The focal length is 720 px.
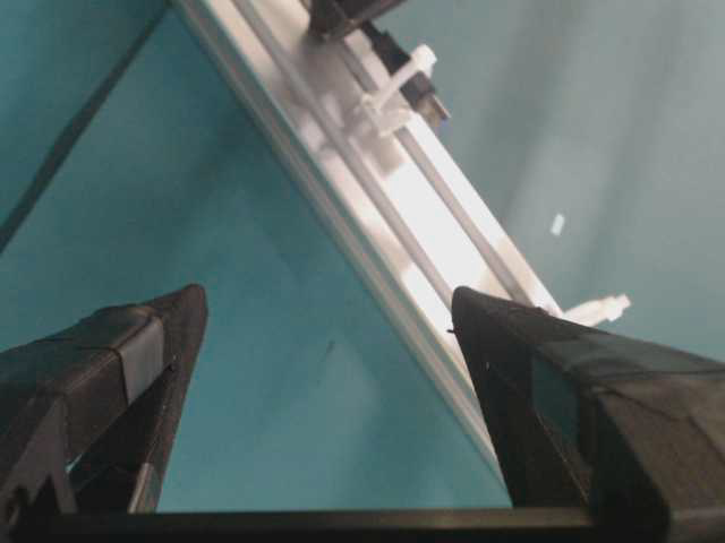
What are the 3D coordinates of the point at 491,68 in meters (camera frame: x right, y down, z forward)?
(0.074, -0.103, 0.377)

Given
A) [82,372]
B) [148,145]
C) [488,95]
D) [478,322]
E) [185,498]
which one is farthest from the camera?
[488,95]

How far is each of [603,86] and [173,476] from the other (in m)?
0.302

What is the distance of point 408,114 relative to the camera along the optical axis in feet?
1.056

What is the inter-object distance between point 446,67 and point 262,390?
0.193 m

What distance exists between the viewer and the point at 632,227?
37.2 cm

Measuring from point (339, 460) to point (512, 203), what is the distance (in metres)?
0.154

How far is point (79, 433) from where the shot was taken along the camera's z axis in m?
0.093

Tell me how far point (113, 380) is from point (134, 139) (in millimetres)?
216

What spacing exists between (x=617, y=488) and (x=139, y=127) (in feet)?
0.871

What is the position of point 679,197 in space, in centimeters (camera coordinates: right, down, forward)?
(17.9, -3.7, 38.9)

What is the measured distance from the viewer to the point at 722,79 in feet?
1.415

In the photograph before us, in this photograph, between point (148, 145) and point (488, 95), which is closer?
point (148, 145)

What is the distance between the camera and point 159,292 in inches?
11.06

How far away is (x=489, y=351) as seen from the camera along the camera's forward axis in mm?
135

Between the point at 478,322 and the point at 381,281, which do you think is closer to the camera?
the point at 478,322

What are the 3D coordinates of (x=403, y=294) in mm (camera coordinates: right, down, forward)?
(23, 12, 297)

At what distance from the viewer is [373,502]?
28.0 cm

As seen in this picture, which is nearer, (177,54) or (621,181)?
(177,54)

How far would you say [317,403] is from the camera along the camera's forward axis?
28.6cm

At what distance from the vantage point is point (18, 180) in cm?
27.9

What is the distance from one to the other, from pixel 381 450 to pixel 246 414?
56 mm

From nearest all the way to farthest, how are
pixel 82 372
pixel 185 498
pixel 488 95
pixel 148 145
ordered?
1. pixel 82 372
2. pixel 185 498
3. pixel 148 145
4. pixel 488 95
